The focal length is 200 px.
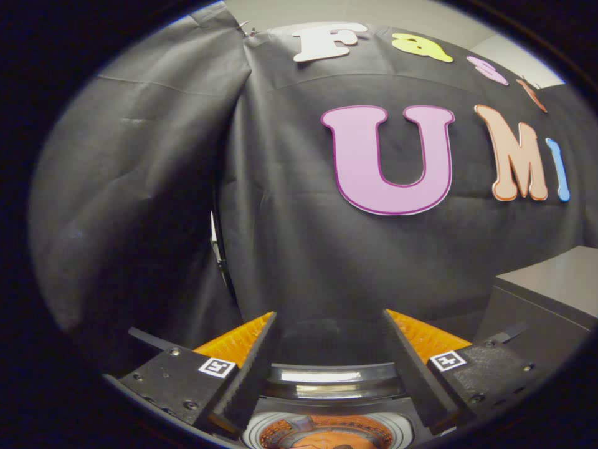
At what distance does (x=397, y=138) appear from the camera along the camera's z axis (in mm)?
379

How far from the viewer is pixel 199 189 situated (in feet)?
1.083

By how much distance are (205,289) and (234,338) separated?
28.5 cm

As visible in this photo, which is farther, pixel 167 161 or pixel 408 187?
pixel 408 187

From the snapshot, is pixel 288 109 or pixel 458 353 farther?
pixel 288 109

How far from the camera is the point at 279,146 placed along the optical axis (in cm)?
45.6

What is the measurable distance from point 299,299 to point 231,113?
0.502 meters

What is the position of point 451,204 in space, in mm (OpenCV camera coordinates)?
(334, -57, 360)

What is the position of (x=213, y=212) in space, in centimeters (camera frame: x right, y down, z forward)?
(-17.4, -2.8, 39.1)

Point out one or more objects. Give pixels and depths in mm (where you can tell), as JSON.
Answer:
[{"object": "washing machine", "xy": [327, 431]}, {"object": "black cloth wall", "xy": [314, 250], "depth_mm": 445}, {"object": "grey cabinet", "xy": [558, 299]}]

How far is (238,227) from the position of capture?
36.5 centimetres

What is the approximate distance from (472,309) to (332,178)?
0.545 m

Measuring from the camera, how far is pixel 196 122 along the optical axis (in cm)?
27.8

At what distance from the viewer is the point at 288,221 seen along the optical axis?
45.2 cm

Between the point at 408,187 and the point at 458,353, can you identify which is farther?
the point at 408,187

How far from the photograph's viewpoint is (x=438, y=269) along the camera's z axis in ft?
1.244

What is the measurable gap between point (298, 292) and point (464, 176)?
0.501m

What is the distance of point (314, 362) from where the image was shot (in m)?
0.437
